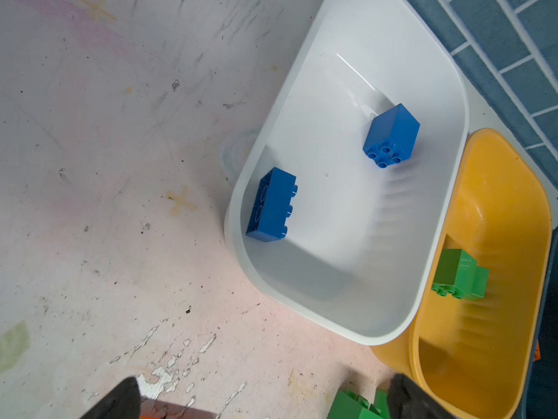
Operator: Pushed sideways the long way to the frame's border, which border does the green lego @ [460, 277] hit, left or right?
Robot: left
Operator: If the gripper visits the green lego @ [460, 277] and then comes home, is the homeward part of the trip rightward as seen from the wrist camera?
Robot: no
